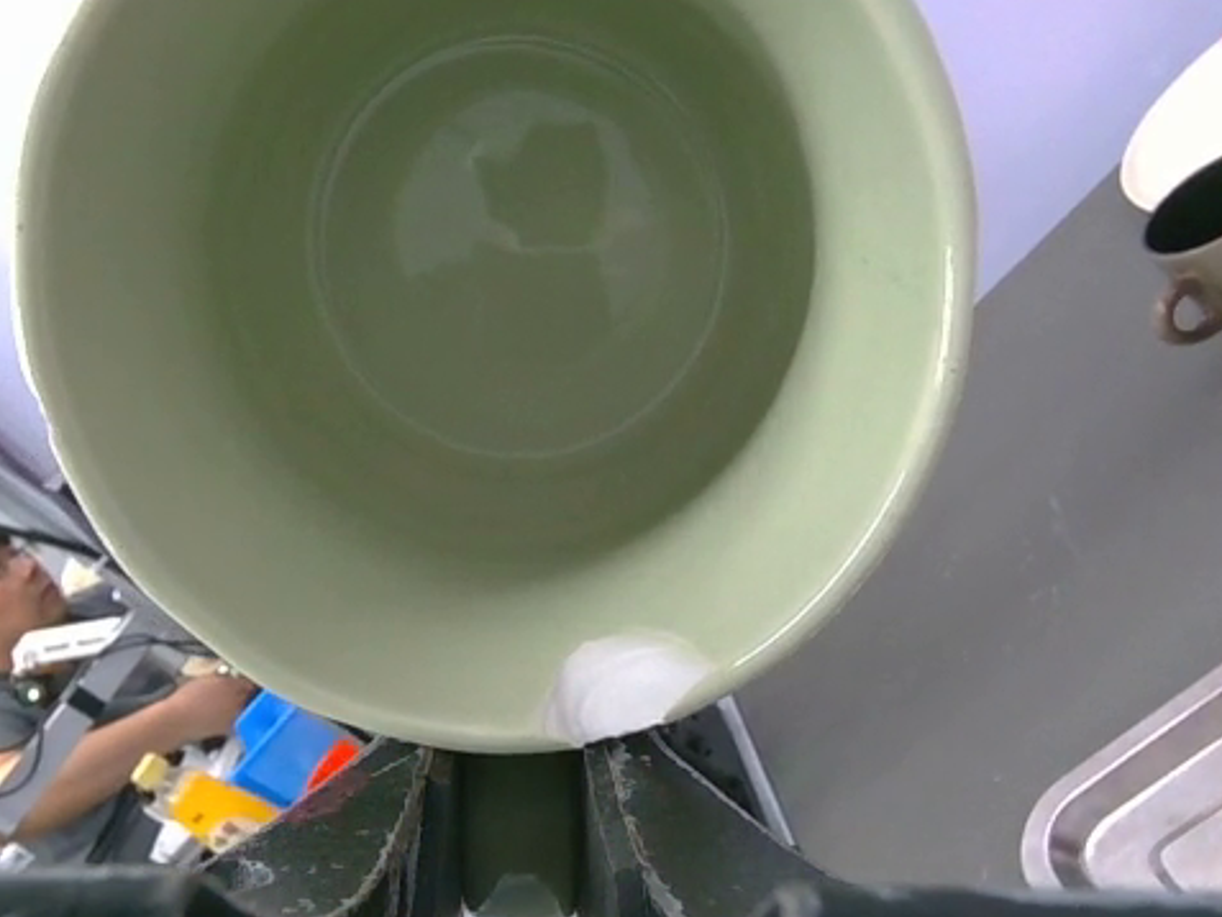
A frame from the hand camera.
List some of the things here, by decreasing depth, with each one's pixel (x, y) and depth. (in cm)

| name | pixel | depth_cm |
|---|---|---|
| blue plastic bin | [285, 746] | 101.7 |
| yellow plastic object | [221, 815] | 94.5 |

